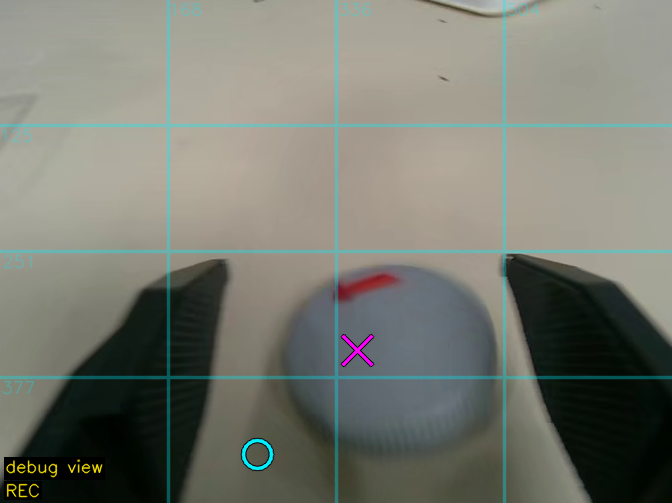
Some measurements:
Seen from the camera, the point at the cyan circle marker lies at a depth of 92 millimetres.
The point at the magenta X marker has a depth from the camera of 94 millimetres.
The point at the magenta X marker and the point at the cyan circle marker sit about 29 millimetres from each other.
